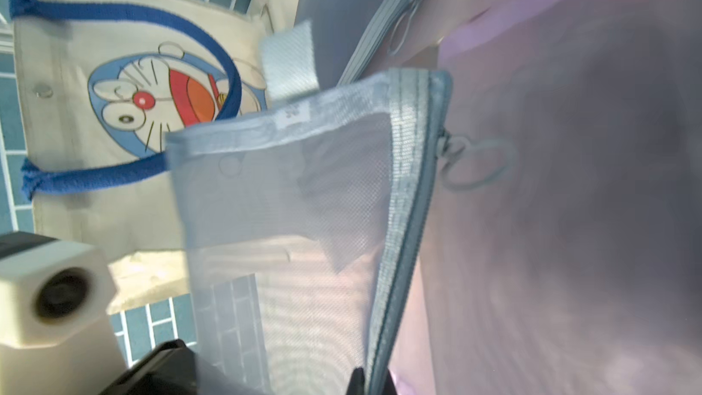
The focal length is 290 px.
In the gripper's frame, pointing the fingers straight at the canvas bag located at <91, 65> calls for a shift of 252mm to the left and 81mm up.
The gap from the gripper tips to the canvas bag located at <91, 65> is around 349mm.
